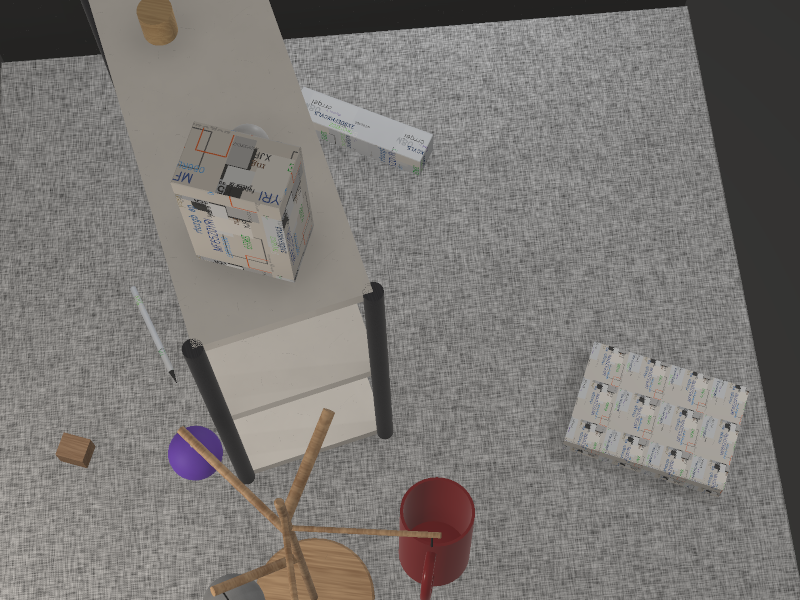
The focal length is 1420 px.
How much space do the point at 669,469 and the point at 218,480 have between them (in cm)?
54.3

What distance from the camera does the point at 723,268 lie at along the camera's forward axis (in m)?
1.827

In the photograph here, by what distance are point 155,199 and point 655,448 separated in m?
0.687

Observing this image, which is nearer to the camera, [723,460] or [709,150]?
[723,460]

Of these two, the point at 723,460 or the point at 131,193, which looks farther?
the point at 131,193

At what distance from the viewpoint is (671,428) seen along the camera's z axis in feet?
5.613

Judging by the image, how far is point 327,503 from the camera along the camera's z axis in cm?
171.6

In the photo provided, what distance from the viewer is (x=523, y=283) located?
1823mm

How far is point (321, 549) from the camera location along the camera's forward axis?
1680 mm

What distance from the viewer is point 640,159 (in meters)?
1.890

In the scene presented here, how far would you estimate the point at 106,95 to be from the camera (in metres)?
1.941

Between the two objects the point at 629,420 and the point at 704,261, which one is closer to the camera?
the point at 629,420

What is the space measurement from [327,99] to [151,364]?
1.381 ft

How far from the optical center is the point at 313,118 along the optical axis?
187.5 cm

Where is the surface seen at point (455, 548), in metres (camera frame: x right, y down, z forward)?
(0.053, 0.237, 1.353)

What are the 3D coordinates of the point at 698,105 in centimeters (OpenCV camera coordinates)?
(40.3, -26.3, 192.0)

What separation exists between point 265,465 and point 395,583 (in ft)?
0.693
